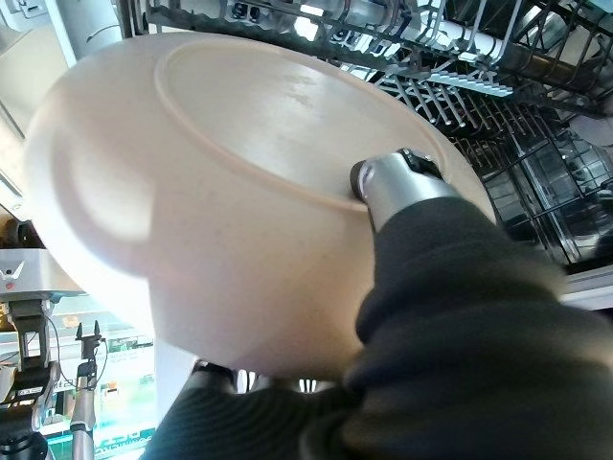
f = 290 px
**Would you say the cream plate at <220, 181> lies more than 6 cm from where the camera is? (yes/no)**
Yes.

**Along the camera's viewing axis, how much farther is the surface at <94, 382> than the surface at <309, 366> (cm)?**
133.0 cm.

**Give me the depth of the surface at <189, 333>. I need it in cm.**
8.4 cm.

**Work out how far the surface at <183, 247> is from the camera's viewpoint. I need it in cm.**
8.1 cm.

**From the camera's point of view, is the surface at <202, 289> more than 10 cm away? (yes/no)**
No.

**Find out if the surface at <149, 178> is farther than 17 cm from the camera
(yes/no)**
No.

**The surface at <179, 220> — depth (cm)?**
8.1 cm.

